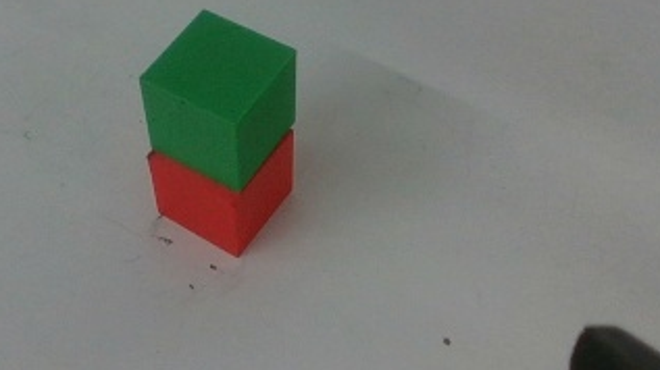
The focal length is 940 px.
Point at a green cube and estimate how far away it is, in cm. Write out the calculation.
Location: (219, 80)
Edges: (185, 163), (251, 31)
Span in the image = sqrt((251 - 185)^2 + (163 - 31)^2) = 148 px
Real span ≈ 6.7 cm
Distance from the camera = focal length * real span / span in the image = 940 * 6.7 / 148 = 42.6 cm
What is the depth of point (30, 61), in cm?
55.2
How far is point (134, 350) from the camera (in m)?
0.443
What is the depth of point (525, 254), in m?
0.467
